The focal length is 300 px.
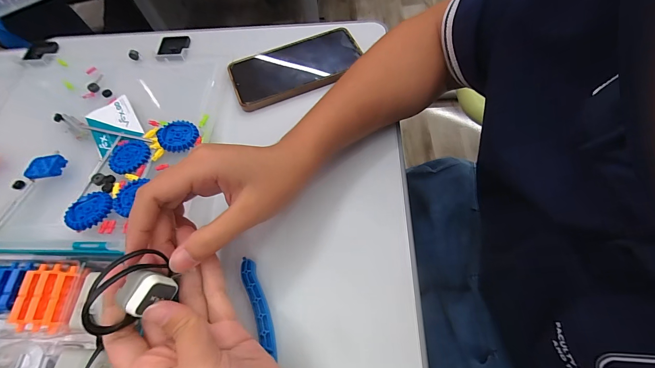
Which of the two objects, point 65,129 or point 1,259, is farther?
point 65,129

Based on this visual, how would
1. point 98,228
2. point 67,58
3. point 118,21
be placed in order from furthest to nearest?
point 118,21
point 67,58
point 98,228

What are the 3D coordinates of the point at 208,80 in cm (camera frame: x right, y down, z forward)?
(-14.8, -12.8, 37.3)

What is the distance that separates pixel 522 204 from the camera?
0.777 feet

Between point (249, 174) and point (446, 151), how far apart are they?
92.0cm

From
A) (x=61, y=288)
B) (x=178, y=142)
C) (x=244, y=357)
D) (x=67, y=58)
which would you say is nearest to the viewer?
(x=244, y=357)

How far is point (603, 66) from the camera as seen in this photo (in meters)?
0.174

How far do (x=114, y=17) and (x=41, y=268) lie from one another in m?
1.144

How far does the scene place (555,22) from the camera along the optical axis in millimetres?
193

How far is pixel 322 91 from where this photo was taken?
13.98 inches

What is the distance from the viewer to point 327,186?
0.962 ft

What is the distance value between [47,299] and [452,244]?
0.414m

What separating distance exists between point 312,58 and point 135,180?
0.237 m

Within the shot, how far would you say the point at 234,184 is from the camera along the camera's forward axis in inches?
8.13

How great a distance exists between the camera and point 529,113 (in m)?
0.218

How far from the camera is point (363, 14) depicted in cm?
163.5

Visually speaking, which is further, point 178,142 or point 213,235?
point 178,142

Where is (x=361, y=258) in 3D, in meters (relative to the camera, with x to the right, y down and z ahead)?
(0.033, 0.070, 0.285)

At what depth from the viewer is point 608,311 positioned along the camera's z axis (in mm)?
172

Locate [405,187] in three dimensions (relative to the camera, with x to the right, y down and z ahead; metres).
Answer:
(0.081, 0.003, 0.313)

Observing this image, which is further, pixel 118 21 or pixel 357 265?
pixel 118 21

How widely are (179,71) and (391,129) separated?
277 millimetres
